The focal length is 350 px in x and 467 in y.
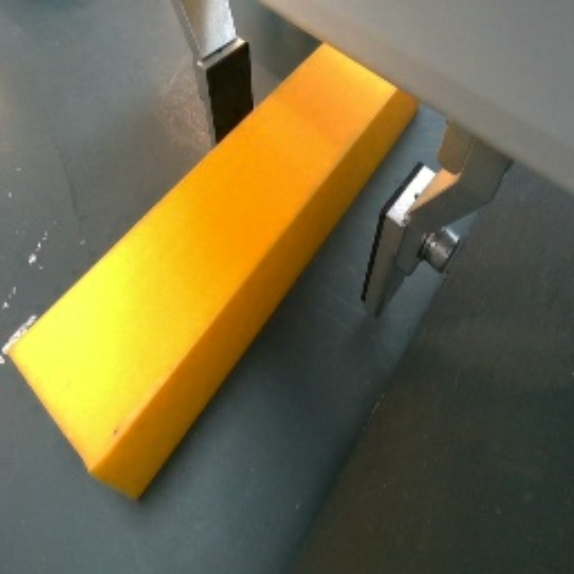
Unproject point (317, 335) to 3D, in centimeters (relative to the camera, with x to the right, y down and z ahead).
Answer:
(1.5, 1.4, 13.9)

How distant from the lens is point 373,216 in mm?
164

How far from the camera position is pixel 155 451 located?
0.106m

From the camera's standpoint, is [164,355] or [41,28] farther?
[41,28]

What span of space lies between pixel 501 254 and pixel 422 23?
9.9 centimetres

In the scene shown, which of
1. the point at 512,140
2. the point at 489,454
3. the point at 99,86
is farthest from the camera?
the point at 99,86

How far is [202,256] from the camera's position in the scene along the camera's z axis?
4.20 inches

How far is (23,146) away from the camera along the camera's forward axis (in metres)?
0.172

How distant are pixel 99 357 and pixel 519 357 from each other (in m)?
0.116

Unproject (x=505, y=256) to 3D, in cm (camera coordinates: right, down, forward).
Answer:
(8.3, -0.8, 12.8)

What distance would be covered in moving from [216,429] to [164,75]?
6.09 inches

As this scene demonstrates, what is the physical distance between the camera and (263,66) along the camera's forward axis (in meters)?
0.205

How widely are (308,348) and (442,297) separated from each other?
2.14 inches

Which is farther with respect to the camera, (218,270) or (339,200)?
(339,200)

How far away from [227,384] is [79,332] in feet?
0.171

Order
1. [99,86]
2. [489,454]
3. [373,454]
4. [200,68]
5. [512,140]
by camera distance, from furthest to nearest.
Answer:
1. [99,86]
2. [200,68]
3. [373,454]
4. [489,454]
5. [512,140]

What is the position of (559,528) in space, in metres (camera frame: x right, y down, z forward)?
(0.056, 0.036, 0.070)

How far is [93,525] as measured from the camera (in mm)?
109

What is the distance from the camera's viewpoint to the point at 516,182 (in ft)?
0.503

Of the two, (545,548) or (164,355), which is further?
(164,355)

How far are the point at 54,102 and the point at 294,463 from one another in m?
0.185

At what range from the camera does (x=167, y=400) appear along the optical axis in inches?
3.79

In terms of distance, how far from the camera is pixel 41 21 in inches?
8.40
